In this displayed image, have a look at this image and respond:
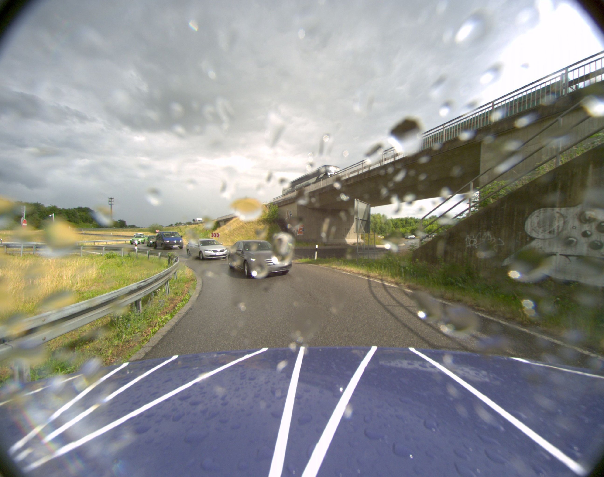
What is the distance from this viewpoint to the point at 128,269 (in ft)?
38.6

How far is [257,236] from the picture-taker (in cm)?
2832

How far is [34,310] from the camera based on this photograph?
17.5 feet

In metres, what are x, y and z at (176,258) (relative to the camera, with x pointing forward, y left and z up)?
(9.44, 5.63, -0.78)

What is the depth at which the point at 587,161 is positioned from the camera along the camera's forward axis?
168 inches

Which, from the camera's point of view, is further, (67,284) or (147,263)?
(147,263)

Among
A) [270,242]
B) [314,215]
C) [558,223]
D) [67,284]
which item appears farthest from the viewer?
[314,215]

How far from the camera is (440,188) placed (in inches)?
642

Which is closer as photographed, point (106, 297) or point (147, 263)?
point (106, 297)

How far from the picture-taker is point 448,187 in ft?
52.6

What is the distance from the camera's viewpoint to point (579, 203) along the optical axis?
436 cm

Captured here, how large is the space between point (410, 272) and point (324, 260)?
289 inches

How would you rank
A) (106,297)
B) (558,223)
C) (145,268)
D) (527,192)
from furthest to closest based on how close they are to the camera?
(145,268) > (106,297) > (527,192) > (558,223)

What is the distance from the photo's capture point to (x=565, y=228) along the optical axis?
455 centimetres

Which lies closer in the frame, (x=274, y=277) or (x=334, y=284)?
(x=334, y=284)

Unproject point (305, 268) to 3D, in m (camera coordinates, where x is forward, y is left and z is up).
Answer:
(10.83, -0.11, -1.42)

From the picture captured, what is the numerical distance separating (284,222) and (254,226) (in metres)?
4.49

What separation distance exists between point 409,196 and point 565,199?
16.4 meters

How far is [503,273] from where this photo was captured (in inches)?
221

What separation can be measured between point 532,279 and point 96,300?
38.3ft

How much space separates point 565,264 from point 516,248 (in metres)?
0.93

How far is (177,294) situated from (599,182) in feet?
34.2

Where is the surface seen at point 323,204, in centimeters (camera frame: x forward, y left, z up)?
(2569, -243, 445)
